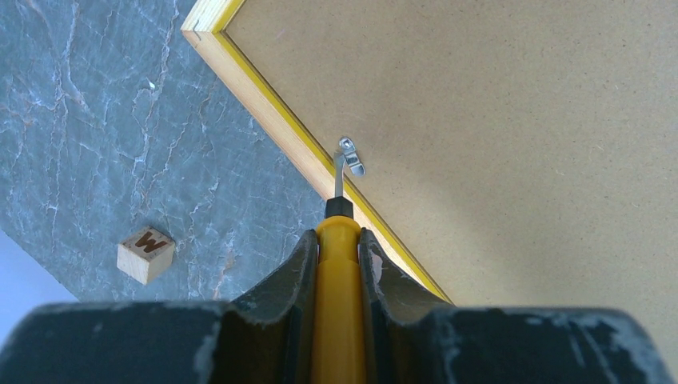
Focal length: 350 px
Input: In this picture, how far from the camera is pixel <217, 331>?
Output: 1.3 in
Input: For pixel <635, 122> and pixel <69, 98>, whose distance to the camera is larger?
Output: pixel <69, 98>
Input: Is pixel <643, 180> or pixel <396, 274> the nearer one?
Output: pixel <396, 274>
